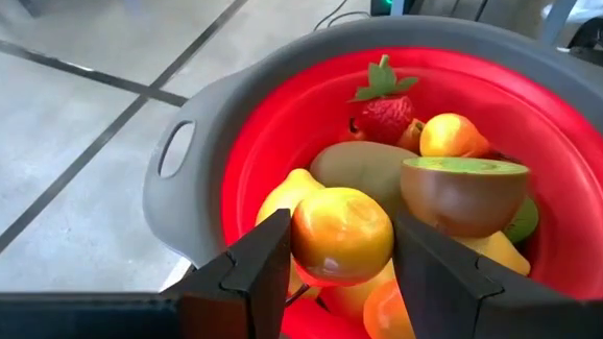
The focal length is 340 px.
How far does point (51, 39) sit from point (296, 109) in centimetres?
277.0

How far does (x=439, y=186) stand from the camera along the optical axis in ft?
0.431

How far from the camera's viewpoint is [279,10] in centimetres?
216.3

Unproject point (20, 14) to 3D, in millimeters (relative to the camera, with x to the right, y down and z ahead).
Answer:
(-2036, -1126, 2496)

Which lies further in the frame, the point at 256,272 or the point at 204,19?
the point at 204,19

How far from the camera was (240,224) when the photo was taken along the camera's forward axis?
15.4 cm

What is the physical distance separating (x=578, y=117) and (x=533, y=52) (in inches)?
1.56

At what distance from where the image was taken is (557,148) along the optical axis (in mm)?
163

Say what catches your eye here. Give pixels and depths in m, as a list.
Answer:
- red bowl [591, 222]: 0.144 m

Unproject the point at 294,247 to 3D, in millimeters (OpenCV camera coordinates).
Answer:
(-2, 23, 99)

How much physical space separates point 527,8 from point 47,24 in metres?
3.006

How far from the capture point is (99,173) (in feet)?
5.067

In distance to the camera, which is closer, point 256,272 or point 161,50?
point 256,272

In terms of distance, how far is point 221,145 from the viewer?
0.161 metres

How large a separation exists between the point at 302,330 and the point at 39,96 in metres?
2.379

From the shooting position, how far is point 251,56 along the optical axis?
191.3 cm

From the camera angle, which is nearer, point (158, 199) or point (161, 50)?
point (158, 199)

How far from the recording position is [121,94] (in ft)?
6.097
